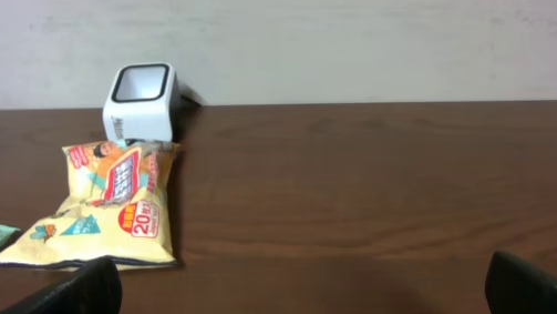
What's the along-axis gap between the gripper tips and the snack bag at pixel <107, 221>?
Answer: ~7.0 in
Left/right offset of the snack bag at pixel <107, 221> with respect to the end effector?
Answer: left 6.3 in
